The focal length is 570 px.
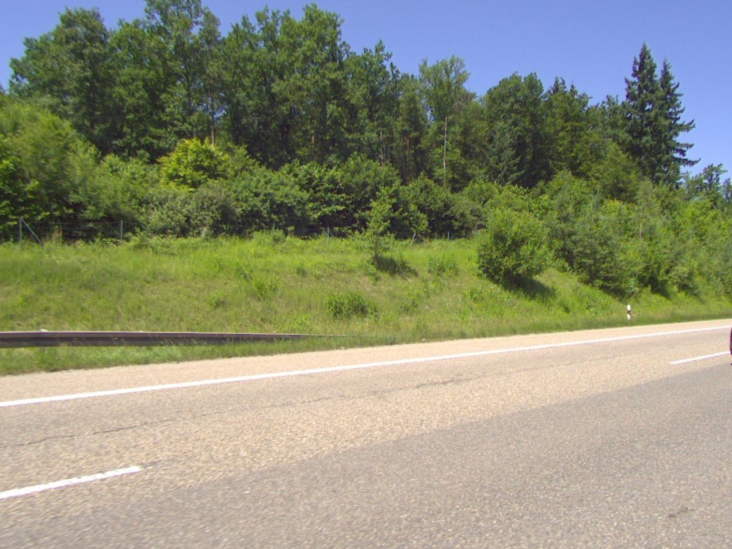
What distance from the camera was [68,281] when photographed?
16.1m

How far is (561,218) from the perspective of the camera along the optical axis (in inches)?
1548

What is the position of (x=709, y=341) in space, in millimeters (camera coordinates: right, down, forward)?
(10373, 1952, 17638)

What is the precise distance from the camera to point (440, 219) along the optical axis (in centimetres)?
4111

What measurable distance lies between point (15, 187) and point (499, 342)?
63.1ft

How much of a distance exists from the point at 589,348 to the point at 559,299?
16761mm

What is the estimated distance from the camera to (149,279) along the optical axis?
17.7 metres

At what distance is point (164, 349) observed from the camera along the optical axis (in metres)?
12.2

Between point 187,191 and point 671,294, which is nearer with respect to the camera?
point 187,191

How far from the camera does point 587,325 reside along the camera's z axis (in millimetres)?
24411

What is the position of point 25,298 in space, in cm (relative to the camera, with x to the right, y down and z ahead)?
(-898, 60, 1468)

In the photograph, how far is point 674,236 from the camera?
47.1 m

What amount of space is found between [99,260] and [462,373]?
523 inches

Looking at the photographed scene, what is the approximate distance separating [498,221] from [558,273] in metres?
8.21

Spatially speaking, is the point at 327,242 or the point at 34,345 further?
the point at 327,242

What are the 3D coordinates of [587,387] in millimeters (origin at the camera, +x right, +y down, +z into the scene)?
(3424, 1691, 8940)

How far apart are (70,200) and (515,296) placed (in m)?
21.5

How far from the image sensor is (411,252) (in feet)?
96.9

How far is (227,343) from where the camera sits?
43.8 feet

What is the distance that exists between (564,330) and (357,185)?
55.9 ft

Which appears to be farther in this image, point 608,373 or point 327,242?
point 327,242

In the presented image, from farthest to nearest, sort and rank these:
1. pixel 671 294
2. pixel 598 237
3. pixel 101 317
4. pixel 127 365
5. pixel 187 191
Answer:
pixel 671 294 → pixel 598 237 → pixel 187 191 → pixel 101 317 → pixel 127 365

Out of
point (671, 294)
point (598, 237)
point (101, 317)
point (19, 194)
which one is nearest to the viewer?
point (101, 317)
